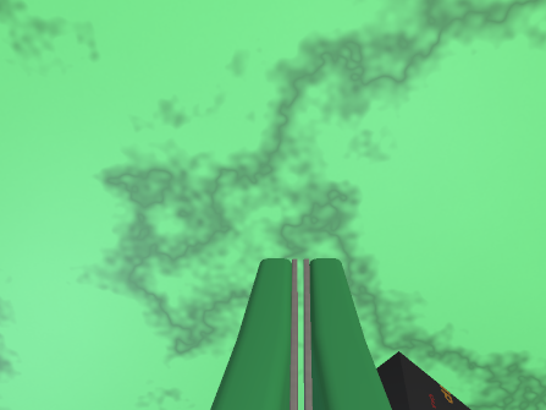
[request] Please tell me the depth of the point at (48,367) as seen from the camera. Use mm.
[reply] It's about 186 millimeters away.
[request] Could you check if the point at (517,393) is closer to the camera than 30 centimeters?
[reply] yes
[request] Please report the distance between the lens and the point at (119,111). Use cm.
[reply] I'd estimate 15 centimeters.
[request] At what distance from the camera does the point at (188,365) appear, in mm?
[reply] About 184 millimeters from the camera.
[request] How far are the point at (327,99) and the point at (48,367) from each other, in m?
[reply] 0.10 meters
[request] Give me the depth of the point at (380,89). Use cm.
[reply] Maybe 15 centimeters.
